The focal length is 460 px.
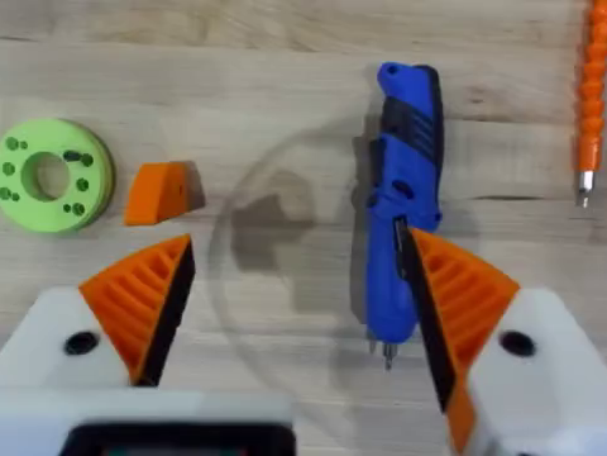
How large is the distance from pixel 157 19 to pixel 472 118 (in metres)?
0.257

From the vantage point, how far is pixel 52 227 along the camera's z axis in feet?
1.149

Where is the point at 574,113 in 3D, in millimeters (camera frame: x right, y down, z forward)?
(212, -90, 369)

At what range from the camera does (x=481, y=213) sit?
0.376 meters

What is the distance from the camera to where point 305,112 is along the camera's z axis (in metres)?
0.363

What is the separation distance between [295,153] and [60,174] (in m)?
0.189

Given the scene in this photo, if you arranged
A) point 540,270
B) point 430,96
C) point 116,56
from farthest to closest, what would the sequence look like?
point 540,270, point 116,56, point 430,96

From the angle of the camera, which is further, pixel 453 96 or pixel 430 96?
pixel 453 96

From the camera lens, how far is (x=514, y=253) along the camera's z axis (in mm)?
381

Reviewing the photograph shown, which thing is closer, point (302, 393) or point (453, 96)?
point (453, 96)

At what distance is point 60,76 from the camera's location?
1.167 ft

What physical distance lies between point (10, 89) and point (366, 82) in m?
0.281

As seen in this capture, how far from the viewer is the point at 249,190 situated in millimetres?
370

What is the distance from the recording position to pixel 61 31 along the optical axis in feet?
1.154

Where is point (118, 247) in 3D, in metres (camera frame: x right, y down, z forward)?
(-0.151, 0.016, 0.373)

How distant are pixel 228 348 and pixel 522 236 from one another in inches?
10.12

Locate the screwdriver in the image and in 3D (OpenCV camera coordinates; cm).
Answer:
(397, 204), at (6.7, -1.7, 33.4)

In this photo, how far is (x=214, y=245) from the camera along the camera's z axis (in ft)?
1.228
